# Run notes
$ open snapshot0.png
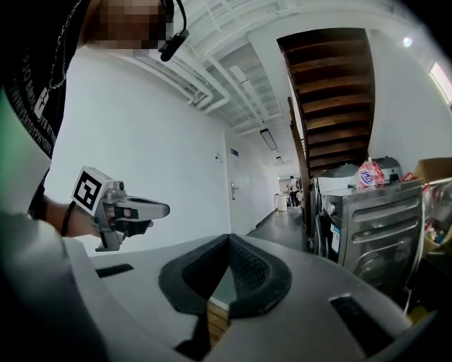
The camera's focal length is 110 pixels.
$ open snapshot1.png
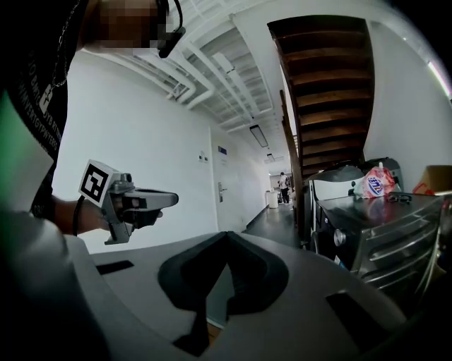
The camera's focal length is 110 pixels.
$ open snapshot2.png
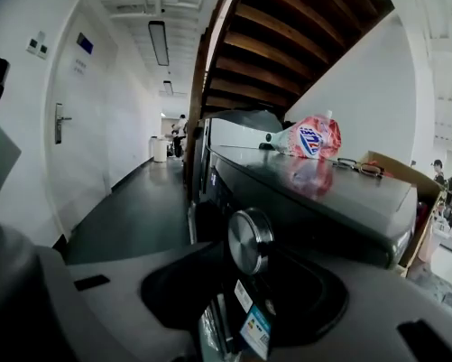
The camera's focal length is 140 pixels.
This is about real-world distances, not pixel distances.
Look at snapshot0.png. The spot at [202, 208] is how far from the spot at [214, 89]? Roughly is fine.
~6 ft.
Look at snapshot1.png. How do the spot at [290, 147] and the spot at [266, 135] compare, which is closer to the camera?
The spot at [290, 147].
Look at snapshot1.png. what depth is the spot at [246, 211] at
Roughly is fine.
~9 ft.
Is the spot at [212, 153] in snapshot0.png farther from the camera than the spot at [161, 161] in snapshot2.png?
No.
